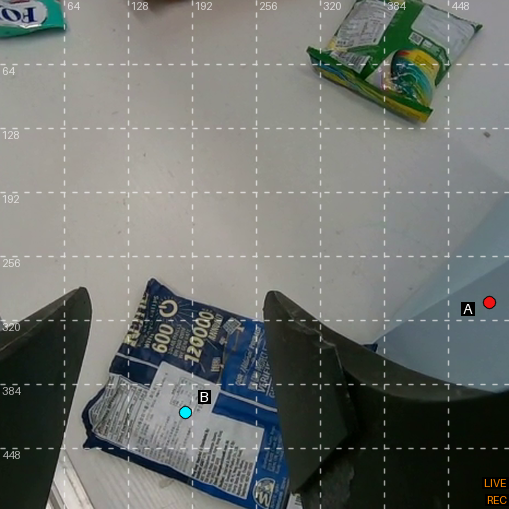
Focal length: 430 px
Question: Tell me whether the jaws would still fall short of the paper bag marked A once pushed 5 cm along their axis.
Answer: nope

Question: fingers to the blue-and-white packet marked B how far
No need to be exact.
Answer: approximately 20 cm

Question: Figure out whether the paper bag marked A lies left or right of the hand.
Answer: right

